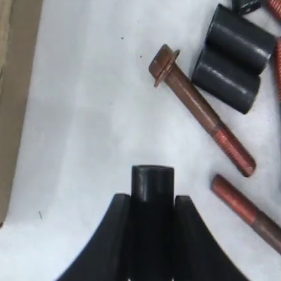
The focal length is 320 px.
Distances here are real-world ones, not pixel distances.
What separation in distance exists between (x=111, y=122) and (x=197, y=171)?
6.5cm

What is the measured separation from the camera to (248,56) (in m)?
0.182

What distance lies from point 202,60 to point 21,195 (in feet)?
0.480

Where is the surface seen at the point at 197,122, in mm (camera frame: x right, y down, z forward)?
(38, -12, 209)

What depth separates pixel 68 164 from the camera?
215 millimetres

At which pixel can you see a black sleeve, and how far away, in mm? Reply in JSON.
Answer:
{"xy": [152, 180], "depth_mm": 109}

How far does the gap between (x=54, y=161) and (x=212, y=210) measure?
10.9cm

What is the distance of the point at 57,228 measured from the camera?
223 mm

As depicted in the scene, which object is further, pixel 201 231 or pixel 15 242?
pixel 15 242

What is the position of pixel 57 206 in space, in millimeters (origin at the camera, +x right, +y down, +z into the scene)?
(-55, 44, 219)

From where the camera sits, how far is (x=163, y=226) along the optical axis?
109mm

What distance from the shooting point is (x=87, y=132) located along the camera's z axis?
211mm

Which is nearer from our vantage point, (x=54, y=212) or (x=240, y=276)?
(x=240, y=276)

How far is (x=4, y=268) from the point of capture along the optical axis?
22.6 cm

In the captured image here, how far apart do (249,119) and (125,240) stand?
13.6cm

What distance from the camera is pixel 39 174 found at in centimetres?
21.7

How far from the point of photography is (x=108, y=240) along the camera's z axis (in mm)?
89

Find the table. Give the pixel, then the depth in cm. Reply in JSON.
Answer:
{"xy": [91, 111], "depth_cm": 20.9}
